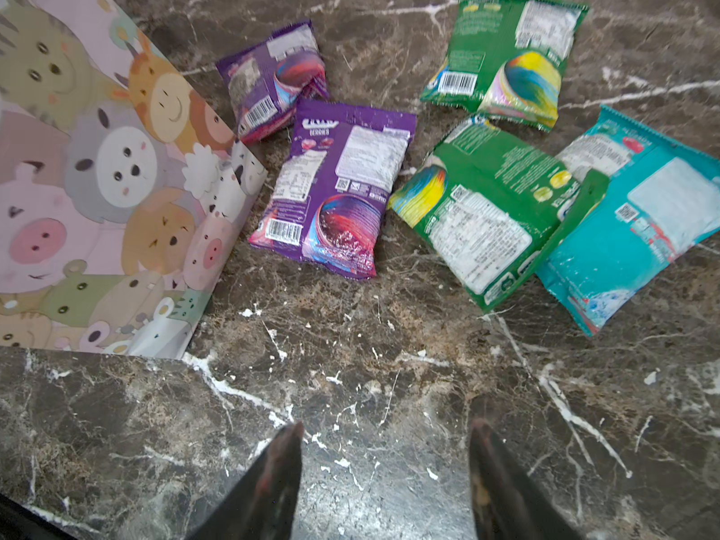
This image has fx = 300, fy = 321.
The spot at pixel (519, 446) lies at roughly 0.223 metres from the camera.
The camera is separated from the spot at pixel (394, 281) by 0.284 metres.
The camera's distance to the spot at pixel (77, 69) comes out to 0.182 metres.
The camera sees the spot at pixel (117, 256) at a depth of 0.235 metres.
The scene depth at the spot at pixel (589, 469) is 0.209 metres.
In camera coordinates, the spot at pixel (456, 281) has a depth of 0.269 metres.
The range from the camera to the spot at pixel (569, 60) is 0.302 metres.
